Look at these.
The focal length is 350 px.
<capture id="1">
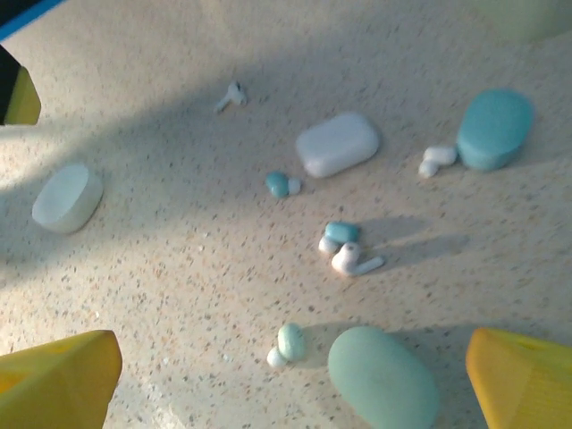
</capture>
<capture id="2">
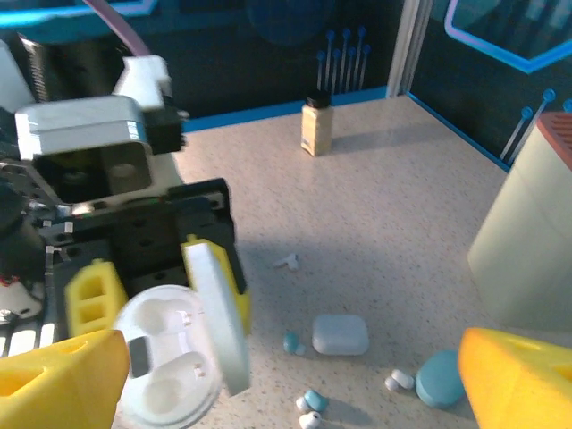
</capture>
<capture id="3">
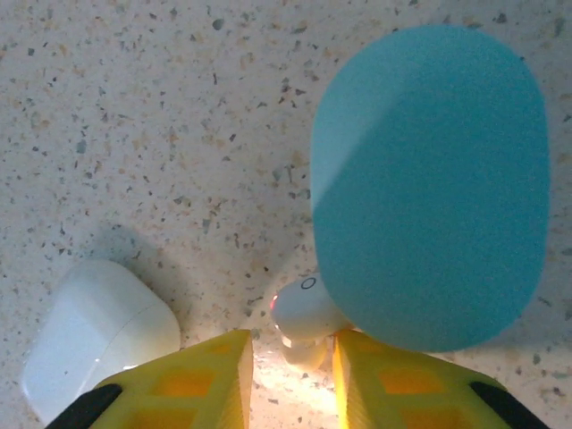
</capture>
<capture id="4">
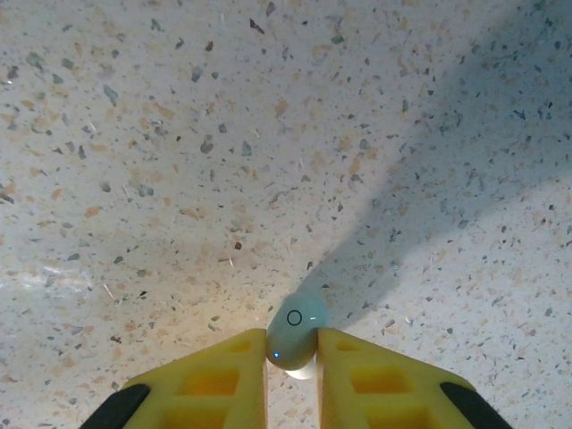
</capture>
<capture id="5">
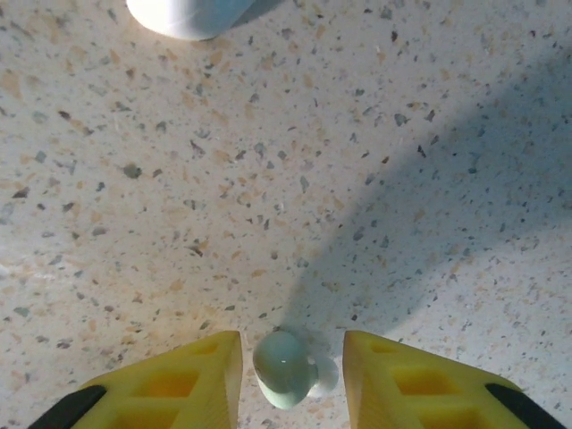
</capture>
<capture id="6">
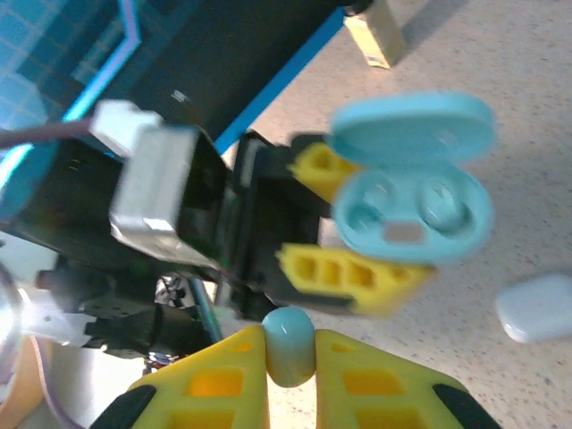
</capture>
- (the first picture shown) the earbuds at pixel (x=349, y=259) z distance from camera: 9 in
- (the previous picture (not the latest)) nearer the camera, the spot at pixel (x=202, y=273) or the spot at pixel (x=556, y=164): the spot at pixel (x=202, y=273)
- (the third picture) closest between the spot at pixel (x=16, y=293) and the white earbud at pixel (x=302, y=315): the white earbud at pixel (x=302, y=315)
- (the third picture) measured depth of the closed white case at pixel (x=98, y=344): 4 in
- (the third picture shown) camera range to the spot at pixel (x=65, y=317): 4 in
